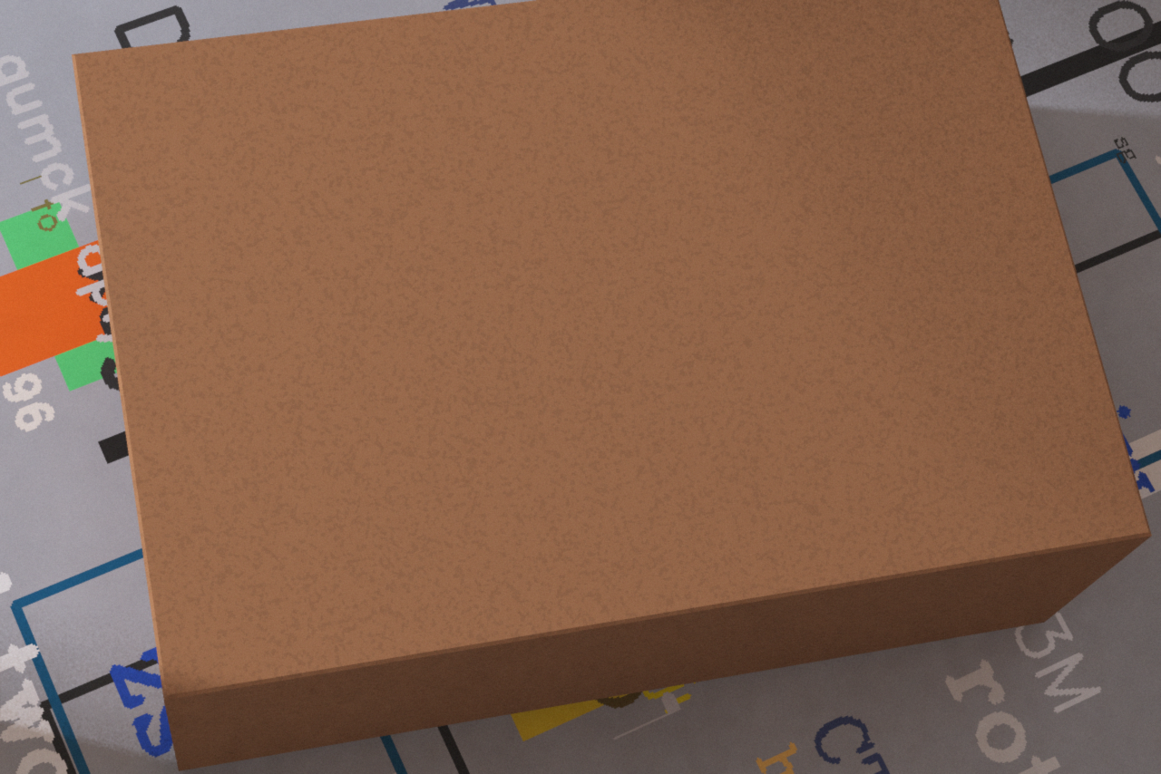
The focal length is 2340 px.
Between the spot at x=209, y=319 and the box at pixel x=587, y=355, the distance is 9 cm.
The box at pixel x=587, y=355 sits 55 cm from the camera.
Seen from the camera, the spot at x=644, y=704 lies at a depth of 61 cm.
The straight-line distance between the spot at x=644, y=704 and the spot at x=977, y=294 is 14 cm.
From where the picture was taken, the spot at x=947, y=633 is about 62 cm away.
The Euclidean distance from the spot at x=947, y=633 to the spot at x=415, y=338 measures 17 cm.
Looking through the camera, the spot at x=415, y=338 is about 55 cm away.
